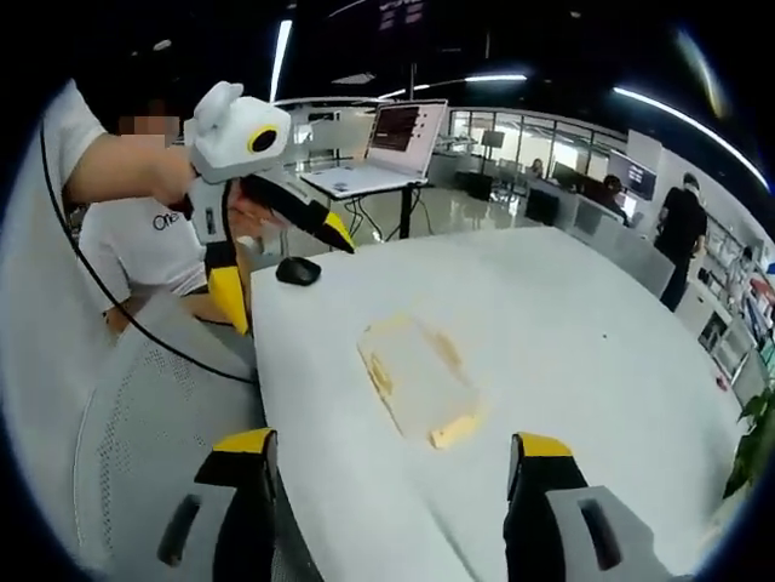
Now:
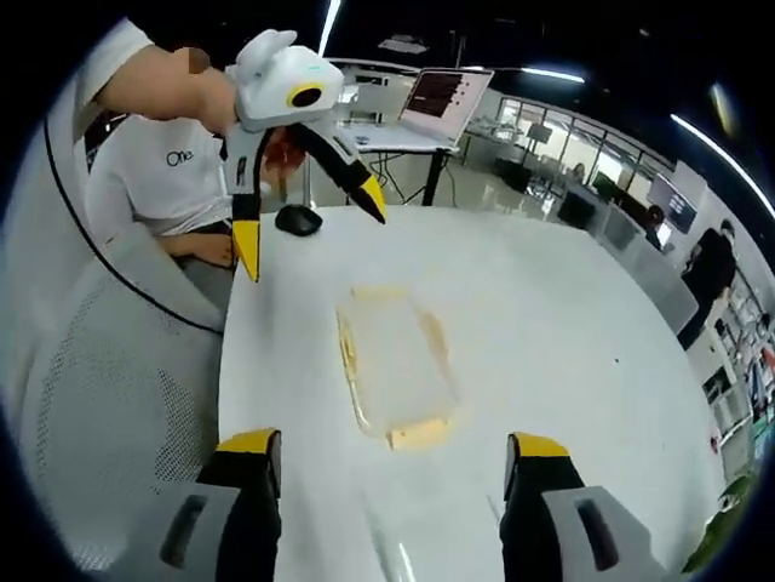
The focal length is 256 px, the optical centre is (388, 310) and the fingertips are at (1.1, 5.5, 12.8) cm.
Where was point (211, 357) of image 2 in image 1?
[252, 404]
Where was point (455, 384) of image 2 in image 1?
[474, 386]
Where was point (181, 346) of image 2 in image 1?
[224, 398]
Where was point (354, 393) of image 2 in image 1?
[392, 410]
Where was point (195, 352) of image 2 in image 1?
[238, 402]
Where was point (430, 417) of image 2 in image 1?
[459, 416]
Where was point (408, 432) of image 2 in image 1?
[445, 431]
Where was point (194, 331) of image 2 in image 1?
[233, 383]
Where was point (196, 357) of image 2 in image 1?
[240, 406]
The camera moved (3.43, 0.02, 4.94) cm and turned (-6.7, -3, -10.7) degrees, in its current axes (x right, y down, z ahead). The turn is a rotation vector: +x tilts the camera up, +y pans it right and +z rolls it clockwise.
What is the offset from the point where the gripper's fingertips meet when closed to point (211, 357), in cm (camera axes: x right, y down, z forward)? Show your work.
Match in image 1: (252, 404)
Lens distortion: too large to triangulate
Depth by eye ~ 23.9 cm
Right of the camera ~ -20.4 cm
Down from the camera ~ 5.4 cm
Offset = (right, down, depth) - fingertips = (-20.4, 5.4, 23.9) - (1.1, 5.5, 12.8) = (-21.5, -0.1, 11.1) cm
Would closing now pinch that exact spot? no
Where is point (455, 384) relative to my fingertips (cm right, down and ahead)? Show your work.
Match in image 1: (474, 386)
Lens distortion: small
With the camera's turn undone = (474, 386) rotated by (6.7, 3, 10.7) degrees = (473, 371)
Parallax in x = 473 - 455 = 18 px
Pixels from centre = 473 - 388 = 85 px
Depth = (focal length * move right - pixels from centre * move ahead) / parallax = (256 * 3.43 - 85 * 4.94) / 18 = (878.08 - 419.9) / 18 = 458.18 / 18 = 25.5 cm
Right of the camera ~ 7.0 cm
Down from the camera ~ 7.8 cm
Offset = (right, down, depth) - fingertips = (7.0, 7.8, 25.5) - (1.1, 5.5, 12.8) = (5.9, 2.3, 12.7) cm
Would closing now pinch that exact spot? no
